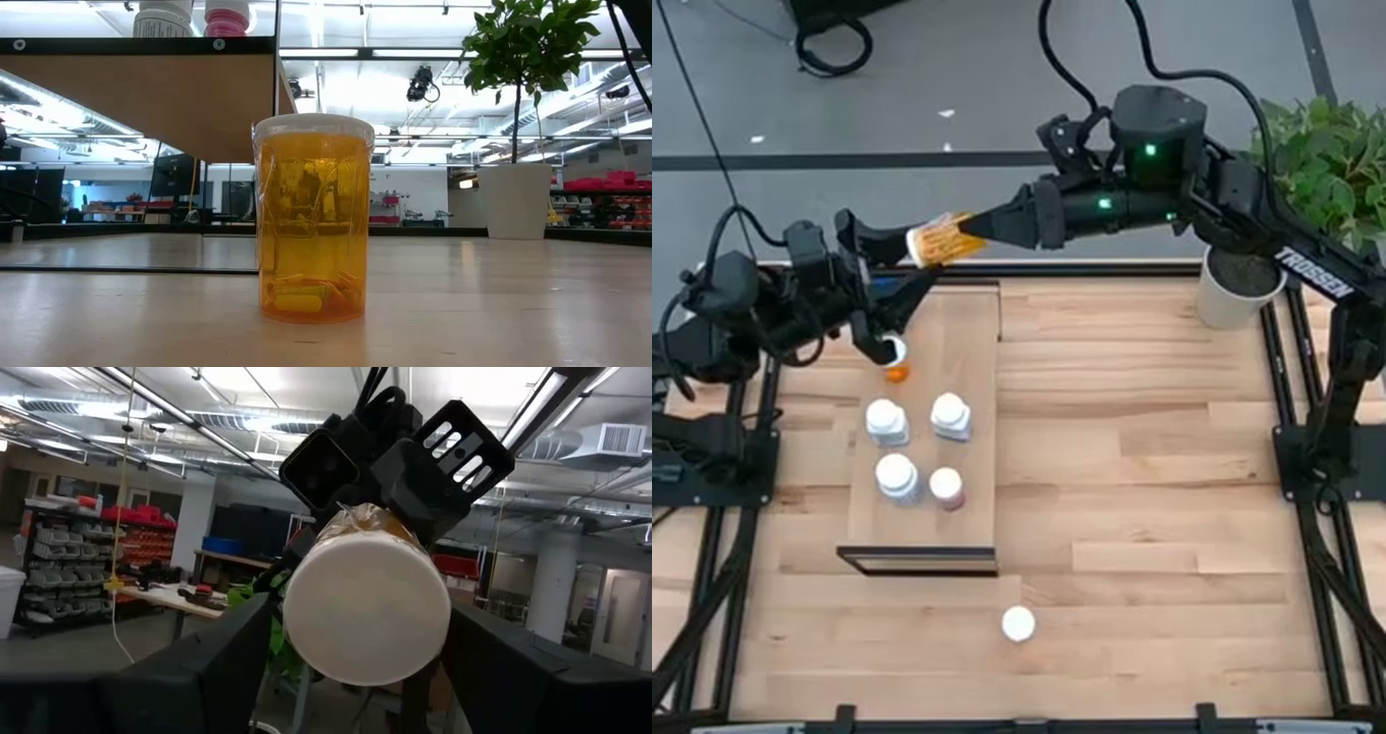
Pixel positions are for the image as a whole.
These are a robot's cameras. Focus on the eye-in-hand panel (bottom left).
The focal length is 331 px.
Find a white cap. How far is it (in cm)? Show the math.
Pixel: (368, 610)
Edge pixels: (311, 550), (426, 665)
Size in the image = sqrt((426 - 311)**2 + (665 - 550)**2) = 163 px
Actual size ~ 4.7 cm
Distance = focal length * actual size / size in the image = 331 * 4.7 / 163 = 9.5 cm
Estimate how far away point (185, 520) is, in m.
5.33
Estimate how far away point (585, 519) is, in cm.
494.6
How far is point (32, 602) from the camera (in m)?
3.32
